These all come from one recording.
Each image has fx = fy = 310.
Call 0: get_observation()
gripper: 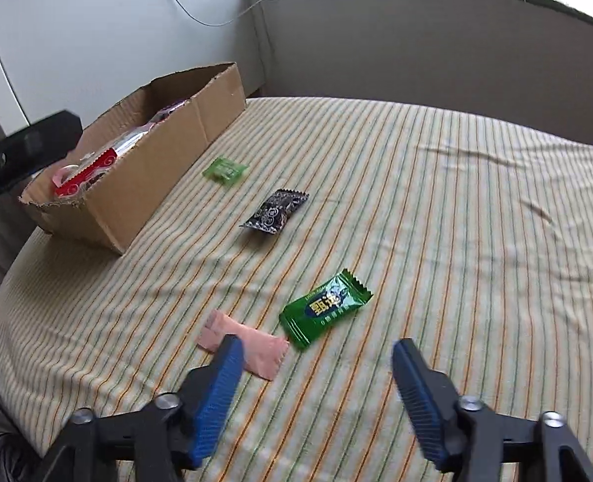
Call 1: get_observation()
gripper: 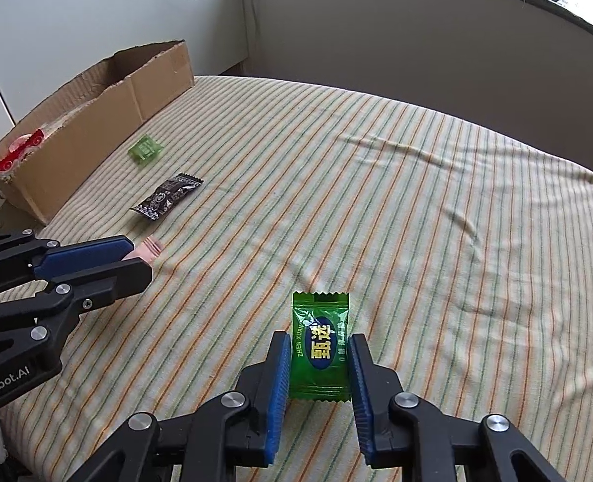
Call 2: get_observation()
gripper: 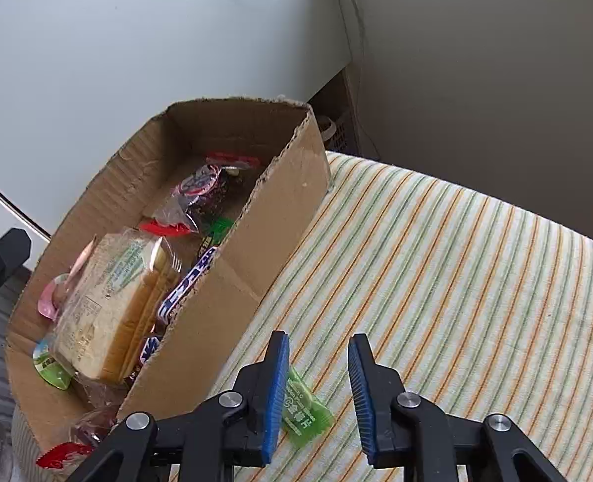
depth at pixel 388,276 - 0.16 metres
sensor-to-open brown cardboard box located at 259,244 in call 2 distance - 0.15 metres
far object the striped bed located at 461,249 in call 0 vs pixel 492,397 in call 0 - the striped bed located at 461,249 in call 0
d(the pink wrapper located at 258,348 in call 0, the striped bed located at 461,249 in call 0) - 0.14 metres
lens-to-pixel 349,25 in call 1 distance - 0.57 metres
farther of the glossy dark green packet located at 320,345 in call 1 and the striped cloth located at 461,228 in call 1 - the striped cloth
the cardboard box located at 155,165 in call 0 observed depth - 0.24 metres
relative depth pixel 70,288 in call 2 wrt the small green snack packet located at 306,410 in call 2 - 0.05 metres
